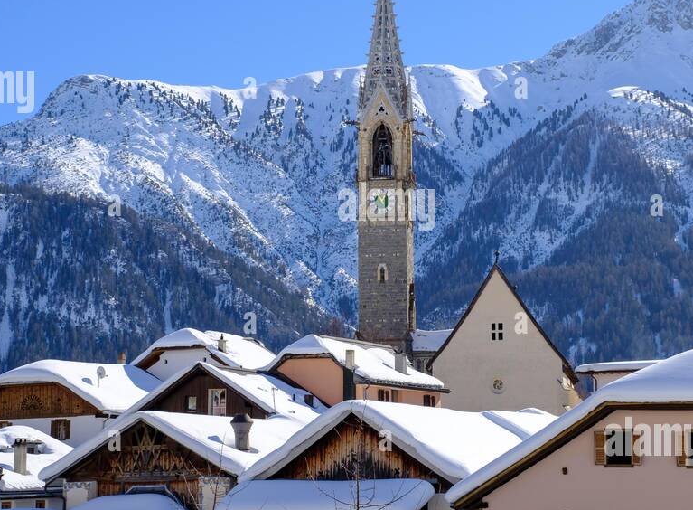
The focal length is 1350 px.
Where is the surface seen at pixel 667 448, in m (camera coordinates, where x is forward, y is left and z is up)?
(31.26, -7.49, -4.53)

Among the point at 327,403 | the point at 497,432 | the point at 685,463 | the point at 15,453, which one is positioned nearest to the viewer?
the point at 685,463

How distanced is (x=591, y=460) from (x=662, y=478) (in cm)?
175

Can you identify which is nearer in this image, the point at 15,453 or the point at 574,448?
the point at 574,448

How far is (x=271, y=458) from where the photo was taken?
39.9m

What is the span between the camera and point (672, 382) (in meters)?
30.7

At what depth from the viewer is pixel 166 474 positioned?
44.8m

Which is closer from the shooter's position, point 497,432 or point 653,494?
point 653,494

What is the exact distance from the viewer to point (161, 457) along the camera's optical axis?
4505cm

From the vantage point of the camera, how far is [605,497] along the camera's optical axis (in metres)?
31.8

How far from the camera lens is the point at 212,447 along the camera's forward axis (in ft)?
144

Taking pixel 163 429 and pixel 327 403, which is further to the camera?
pixel 327 403

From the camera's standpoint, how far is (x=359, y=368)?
72041mm

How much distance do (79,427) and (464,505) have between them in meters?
42.6

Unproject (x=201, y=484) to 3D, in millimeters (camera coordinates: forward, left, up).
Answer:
(42752, 4566, -7245)

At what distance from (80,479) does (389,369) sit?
34.1 metres

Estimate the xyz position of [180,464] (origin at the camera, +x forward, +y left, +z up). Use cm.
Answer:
(4472, 549, -692)

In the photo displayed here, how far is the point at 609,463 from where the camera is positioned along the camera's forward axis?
3185cm

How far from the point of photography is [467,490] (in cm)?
3261

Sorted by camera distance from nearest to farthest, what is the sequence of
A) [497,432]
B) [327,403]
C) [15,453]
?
[497,432]
[15,453]
[327,403]

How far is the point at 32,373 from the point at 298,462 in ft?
119

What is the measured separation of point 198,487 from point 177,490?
0.94 m

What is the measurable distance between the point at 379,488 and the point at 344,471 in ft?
7.19
